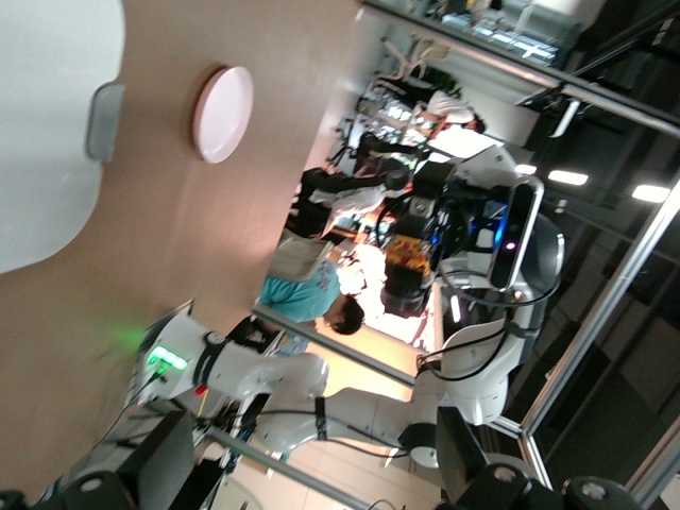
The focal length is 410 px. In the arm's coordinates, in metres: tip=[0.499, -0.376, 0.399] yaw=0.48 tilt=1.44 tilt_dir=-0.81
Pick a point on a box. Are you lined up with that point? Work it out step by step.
Box: pixel (43, 128)
Spot straight below the gripper: left of the picture
Gap right in the picture: about 0.077 m
Gap up in the picture: about -0.079 m
Picture right, in the arm's axes = (cos(yaw), sin(yaw)) = (cos(0.48), sin(0.48)) = (0.887, 0.462)
Picture up, in the arm's axes = (-sin(yaw), cos(yaw)) = (-0.462, 0.887)
Move = gap right * picture right + gap up * picture up = 0.077 * (0.887, 0.462) + (-0.079) * (-0.462, 0.887) = (0.105, -0.034) m
Target = tip + move = (0.499, -0.376) + (0.105, -0.034) = (0.604, -0.410) m
Distance to move = sqrt(0.105^2 + (-0.034)^2) = 0.110 m
Lined up (within 0.02 m)? 0.110 >= 0.02, so no
